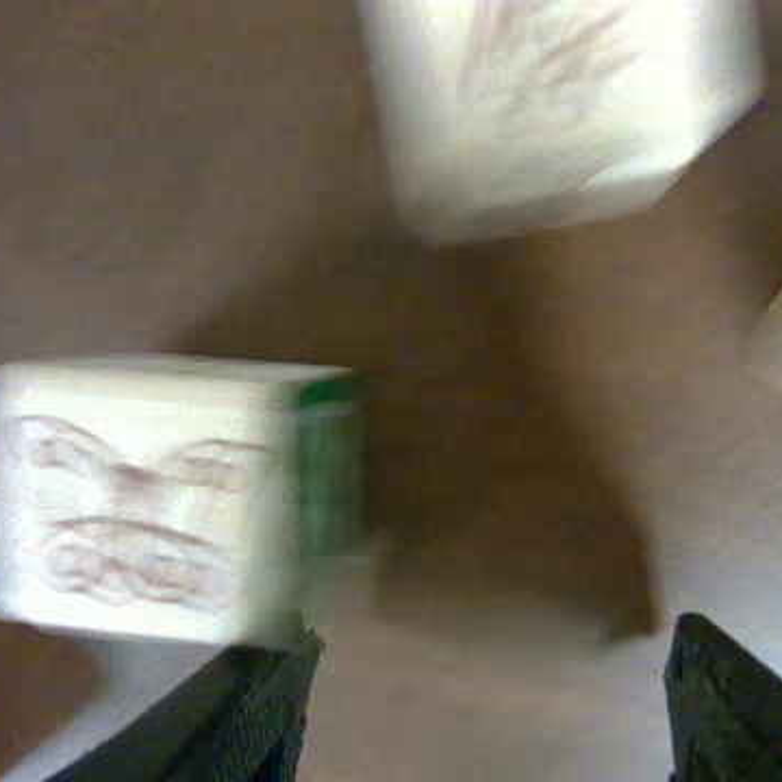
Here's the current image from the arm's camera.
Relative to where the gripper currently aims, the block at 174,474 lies 0.03 metres to the left and 0.03 metres up.
